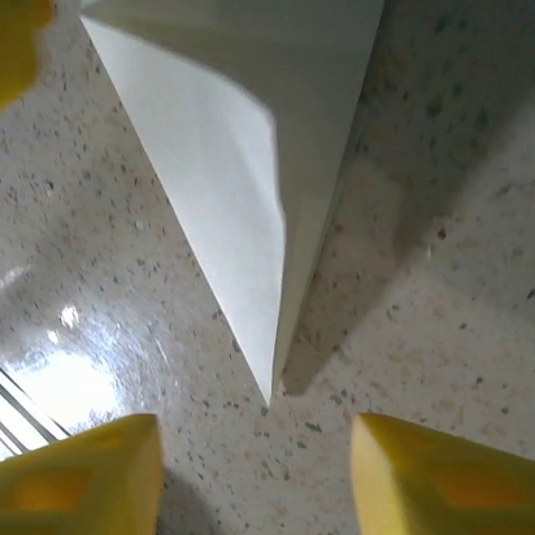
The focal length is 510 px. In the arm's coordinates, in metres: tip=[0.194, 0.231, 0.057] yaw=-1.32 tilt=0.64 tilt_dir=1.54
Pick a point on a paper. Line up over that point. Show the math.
Paper: pixel (234, 38)
Where the gripper would land: (368, 336)
Gap right in the image ≈ -0.040 m
Gap up in the image ≈ 0.075 m
Image right, in the arm's axes = (cos(yaw), sin(yaw)) = (cos(-1.32), sin(-1.32)) = (0.248, -0.969)
Image up, in the arm's axes = (-sin(yaw), cos(yaw)) = (0.969, 0.248)
Move = gap right × image right + gap up × image up = -0.040 × (0.248, -0.969) + 0.075 × (0.969, 0.248) = (0.063, 0.057) m
Goal = tip + move = (0.194, 0.231) + (0.063, 0.057) = (0.257, 0.288) m
Distance to move = √(0.063² + 0.057²) = 0.085 m
Lined up to begin with (within 0.02 m)? 0.085 ≥ 0.02, so no
